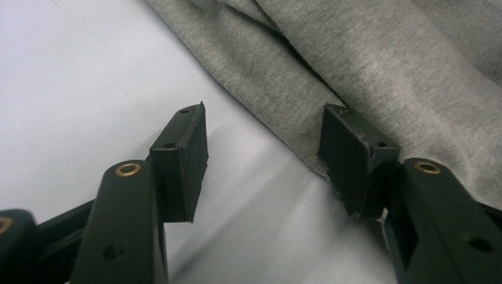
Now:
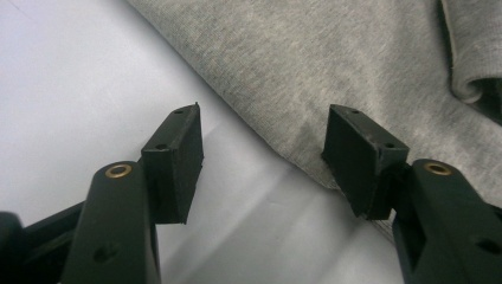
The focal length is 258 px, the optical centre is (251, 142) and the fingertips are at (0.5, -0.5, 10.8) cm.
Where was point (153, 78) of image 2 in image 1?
[161, 75]
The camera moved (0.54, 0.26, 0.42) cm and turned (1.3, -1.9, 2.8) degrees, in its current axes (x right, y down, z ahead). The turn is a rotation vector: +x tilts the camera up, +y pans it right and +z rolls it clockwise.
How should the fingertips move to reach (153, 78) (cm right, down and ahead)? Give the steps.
Match in image 1: (161, 75)
Lens distortion: small
Without the rotation = (161, 75) rotated by (-1.3, 1.9, -2.8) degrees = (168, 86)
Parallax in x = 168 − 153 = 15 px
Pixels from centre = 168 − 251 = -83 px
Depth = (focal length × move right − pixels from centre × move ahead) ÷ parallax = (258 × 0.54 − (-83) × 0.42) ÷ 15 = (139.32 − (-34.86)) ÷ 15 = 174.18 ÷ 15 = 11.6 cm
Right of the camera = (x − centre x) × depth ÷ focal length = (153 − 251) × 11.6 ÷ 258 = -4.4 cm
Down from the camera = (y − centre y) × depth ÷ focal length = (78 − 142) × 11.6 ÷ 258 = -2.9 cm
From the fingertips = (right, down, depth) − fingertips = (-4.4, -2.9, 11.6) − (0.5, -0.5, 10.8) = (-4.9, -2.4, 0.8) cm
Between the fingers? no
